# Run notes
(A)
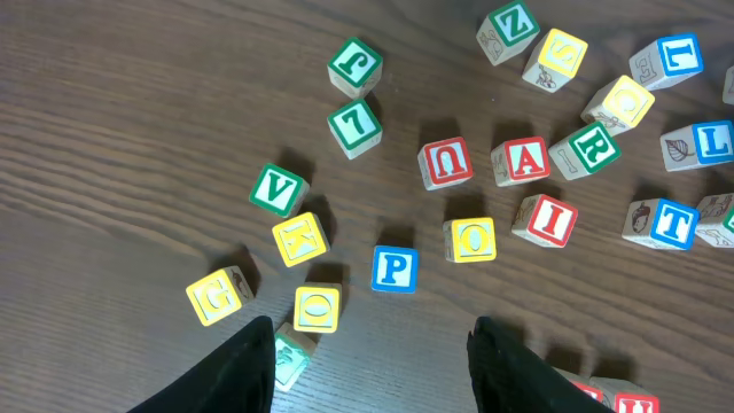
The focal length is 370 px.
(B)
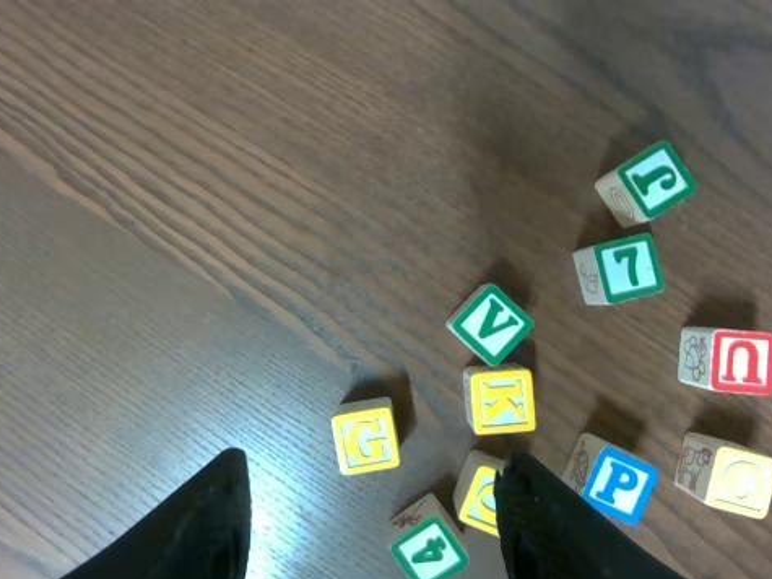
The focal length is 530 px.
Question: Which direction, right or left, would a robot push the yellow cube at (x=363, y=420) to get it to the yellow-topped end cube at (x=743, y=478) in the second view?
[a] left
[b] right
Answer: b

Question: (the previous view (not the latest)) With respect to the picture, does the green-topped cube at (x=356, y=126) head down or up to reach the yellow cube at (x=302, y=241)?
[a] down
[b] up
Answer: a

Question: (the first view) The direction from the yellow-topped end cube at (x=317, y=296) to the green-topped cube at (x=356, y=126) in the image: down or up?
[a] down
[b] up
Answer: b

